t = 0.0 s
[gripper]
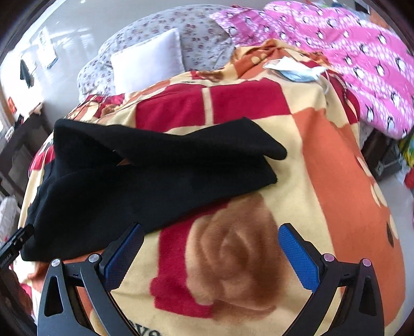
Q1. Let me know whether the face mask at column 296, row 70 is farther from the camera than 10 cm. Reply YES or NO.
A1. YES

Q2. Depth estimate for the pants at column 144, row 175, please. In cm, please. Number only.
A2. 19.1

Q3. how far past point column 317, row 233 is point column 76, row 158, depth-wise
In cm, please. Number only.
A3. 5.6

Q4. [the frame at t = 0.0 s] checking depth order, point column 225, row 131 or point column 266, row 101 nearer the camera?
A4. point column 225, row 131

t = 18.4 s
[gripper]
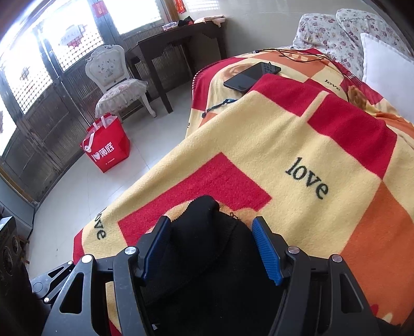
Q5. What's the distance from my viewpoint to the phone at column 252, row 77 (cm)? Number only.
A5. 34.3

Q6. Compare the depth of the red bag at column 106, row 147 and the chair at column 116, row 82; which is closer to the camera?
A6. red bag

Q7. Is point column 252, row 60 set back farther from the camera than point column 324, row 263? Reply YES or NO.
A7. YES

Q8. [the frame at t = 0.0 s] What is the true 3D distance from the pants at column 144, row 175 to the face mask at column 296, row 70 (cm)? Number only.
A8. 36.3

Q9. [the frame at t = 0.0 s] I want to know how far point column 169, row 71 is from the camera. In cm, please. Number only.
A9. 61.9

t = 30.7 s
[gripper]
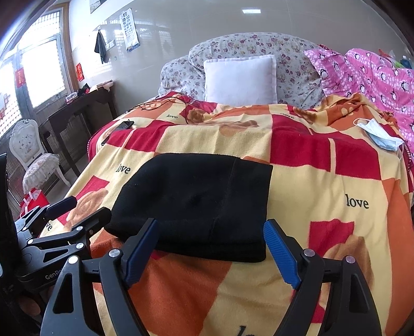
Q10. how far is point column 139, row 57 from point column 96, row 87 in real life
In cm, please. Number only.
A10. 62.2

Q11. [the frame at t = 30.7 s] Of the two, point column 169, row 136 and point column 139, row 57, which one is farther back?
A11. point column 139, row 57

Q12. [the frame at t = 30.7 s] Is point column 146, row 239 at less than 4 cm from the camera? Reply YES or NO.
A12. NO

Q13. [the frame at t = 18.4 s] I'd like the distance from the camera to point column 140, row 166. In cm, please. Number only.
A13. 110.4

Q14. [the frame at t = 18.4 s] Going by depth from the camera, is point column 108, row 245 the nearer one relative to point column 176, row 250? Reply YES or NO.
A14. NO

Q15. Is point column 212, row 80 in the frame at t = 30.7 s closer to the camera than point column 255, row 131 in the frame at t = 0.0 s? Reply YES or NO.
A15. NO

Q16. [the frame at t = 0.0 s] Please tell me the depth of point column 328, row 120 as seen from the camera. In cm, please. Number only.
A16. 18.3

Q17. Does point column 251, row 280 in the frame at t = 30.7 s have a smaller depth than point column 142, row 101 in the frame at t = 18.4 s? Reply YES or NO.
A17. YES

